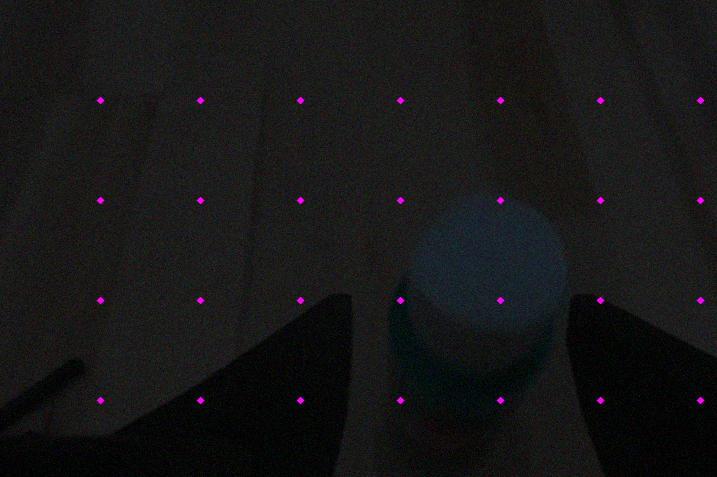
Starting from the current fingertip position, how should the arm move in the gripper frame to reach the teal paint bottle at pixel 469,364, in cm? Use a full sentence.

The move that takes the tool tip to the teal paint bottle at pixel 469,364, in its own frame, is 0.1 cm left, 0.3 cm down and 0.9 cm back.

